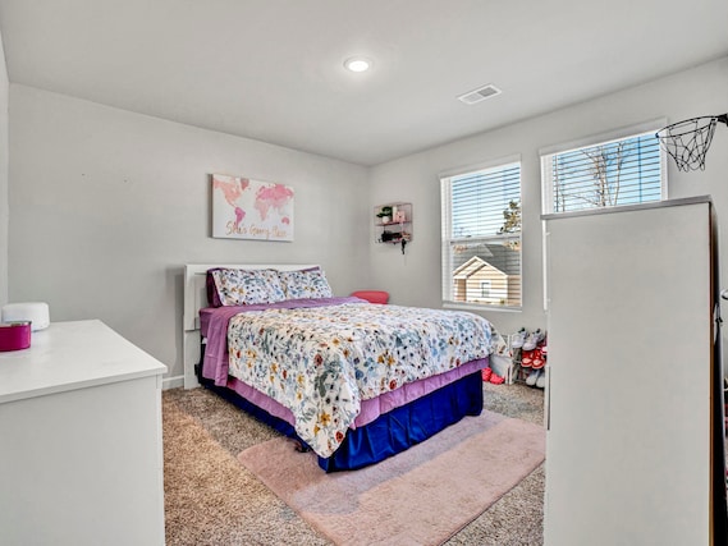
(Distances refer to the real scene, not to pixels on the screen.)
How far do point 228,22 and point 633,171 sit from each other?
315 cm

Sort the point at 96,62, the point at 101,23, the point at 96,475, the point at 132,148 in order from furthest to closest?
the point at 132,148 > the point at 96,62 > the point at 101,23 > the point at 96,475

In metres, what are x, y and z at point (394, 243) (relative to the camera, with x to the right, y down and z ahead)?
(0.38, -0.37, 4.81)

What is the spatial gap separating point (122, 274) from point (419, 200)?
3.20 metres

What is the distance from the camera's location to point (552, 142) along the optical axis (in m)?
3.45

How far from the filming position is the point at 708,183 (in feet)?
8.94

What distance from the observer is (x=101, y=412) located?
0.97 m

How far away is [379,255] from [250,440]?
124 inches

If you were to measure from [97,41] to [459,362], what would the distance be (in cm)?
305

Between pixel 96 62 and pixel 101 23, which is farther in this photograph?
pixel 96 62

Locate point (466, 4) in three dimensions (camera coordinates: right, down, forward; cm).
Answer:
(54, -142, 202)

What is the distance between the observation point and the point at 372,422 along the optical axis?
6.90 ft

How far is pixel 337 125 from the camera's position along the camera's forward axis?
3.68 m

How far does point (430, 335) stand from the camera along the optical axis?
2421 millimetres

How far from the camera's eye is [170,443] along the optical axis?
2.23m

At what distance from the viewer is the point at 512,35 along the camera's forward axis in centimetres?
229

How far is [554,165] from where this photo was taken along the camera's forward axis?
349 cm

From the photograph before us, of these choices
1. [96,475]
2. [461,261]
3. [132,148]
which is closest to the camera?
[96,475]

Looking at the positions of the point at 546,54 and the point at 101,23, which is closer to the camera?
the point at 101,23

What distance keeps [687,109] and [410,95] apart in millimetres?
1972

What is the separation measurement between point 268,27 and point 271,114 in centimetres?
122

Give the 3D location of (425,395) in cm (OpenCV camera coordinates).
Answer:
(38, 78, 240)

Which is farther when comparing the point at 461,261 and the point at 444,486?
the point at 461,261
